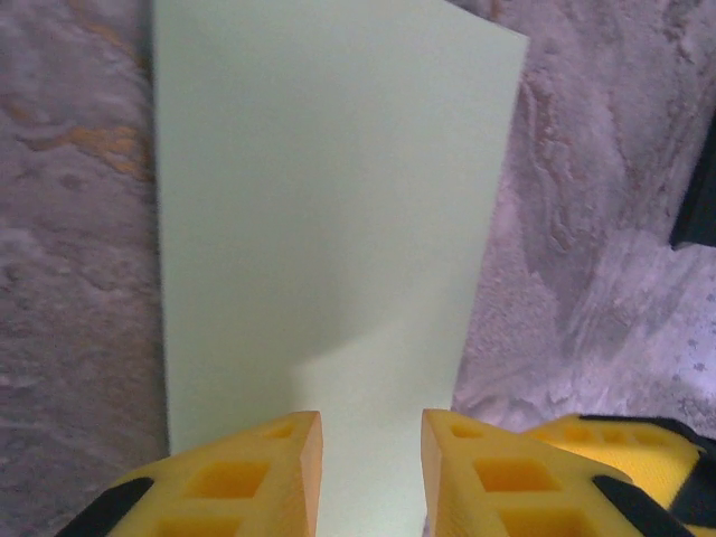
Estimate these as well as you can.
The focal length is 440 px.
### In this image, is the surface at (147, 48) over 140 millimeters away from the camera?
Nope

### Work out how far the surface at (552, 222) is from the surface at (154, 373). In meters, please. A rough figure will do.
That's roughly 0.14 meters.

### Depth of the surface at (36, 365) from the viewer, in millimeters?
65 millimeters from the camera.

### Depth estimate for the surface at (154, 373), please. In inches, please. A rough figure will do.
3 inches from the camera.

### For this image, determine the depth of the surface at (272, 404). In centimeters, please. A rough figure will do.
10 centimeters, roughly.

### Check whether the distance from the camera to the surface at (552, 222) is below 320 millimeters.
Yep

